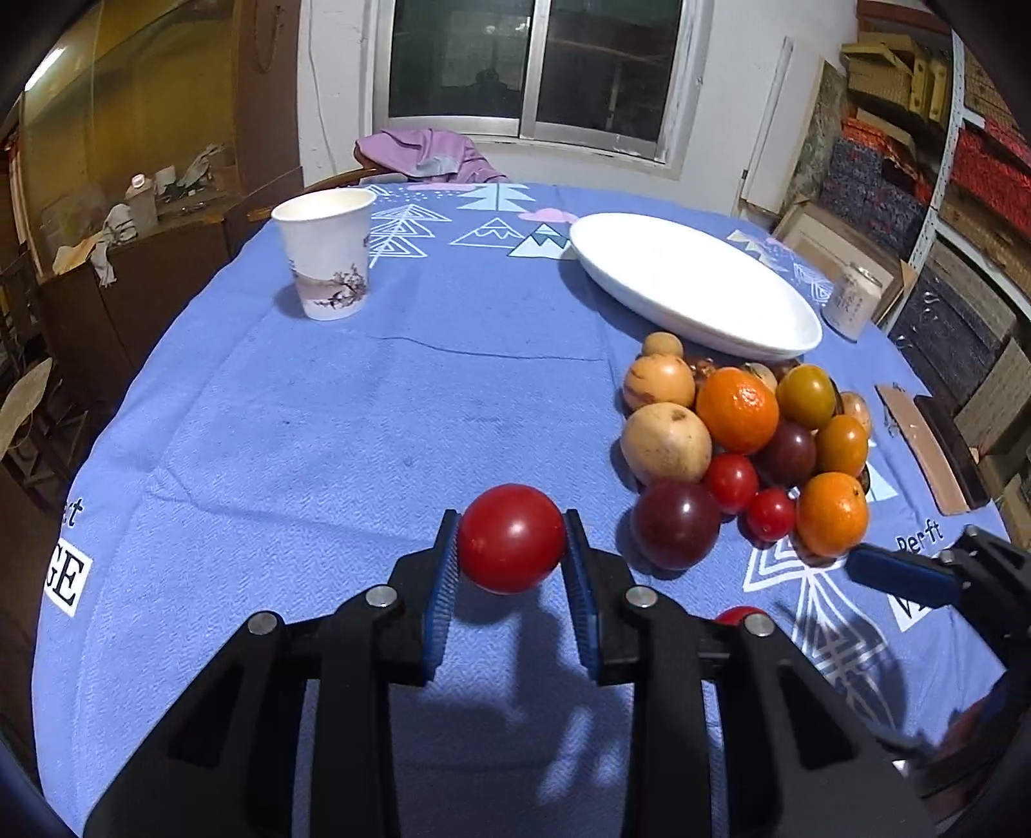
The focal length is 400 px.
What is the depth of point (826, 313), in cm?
37.5
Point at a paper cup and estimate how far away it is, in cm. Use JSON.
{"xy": [323, 228], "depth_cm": 20.4}
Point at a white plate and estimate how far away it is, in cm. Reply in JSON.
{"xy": [693, 283], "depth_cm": 34.8}
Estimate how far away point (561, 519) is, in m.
0.111
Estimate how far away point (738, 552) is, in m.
0.164
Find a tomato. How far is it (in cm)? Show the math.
Position in the image: (510, 530)
Edge pixels: (469, 578), (549, 499)
Size in pixels = √((549 − 469)² + (578 − 499)²) = 112 px
Real size ≈ 3.1 cm
Depth = focal length × real size ÷ size in pixels = 400 × 3.1 ÷ 112 = 11.1 cm
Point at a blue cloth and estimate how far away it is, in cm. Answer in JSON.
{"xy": [277, 455], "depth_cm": 17.3}
